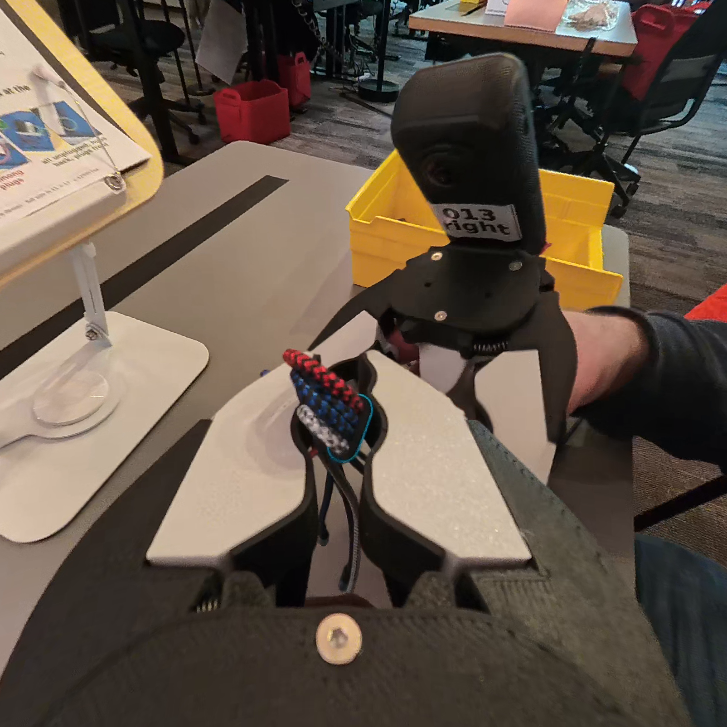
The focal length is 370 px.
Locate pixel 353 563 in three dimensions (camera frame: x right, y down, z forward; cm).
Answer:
(-0.7, 14.8, 25.8)

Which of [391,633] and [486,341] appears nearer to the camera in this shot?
[391,633]

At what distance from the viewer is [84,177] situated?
0.803 feet

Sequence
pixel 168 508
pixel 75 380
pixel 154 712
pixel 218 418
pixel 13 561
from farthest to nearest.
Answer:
pixel 75 380 > pixel 13 561 > pixel 218 418 > pixel 168 508 > pixel 154 712

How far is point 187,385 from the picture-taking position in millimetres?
354

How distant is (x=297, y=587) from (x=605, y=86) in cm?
257.6

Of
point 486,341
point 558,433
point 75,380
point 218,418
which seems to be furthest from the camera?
point 75,380

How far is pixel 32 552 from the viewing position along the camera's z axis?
0.25 m

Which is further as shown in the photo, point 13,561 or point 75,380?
point 75,380

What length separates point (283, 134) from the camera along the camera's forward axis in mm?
2687

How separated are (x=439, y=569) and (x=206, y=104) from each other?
3.94 meters

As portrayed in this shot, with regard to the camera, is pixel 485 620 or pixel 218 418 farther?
pixel 218 418

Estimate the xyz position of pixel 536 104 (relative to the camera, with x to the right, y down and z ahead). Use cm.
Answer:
(106.3, -158.3, 245.1)

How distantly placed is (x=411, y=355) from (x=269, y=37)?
139.75 inches

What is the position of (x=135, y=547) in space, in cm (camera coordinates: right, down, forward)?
(-4.0, 3.3, 6.0)

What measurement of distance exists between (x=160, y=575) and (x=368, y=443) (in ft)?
0.20

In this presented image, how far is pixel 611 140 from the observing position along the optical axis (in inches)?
120.88

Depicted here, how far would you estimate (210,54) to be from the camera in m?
2.93

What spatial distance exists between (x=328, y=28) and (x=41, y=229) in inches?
174.16

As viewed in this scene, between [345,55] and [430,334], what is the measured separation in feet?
15.52

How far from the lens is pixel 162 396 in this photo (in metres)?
0.34

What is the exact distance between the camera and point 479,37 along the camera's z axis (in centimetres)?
137.9

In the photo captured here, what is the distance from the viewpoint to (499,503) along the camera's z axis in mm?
72
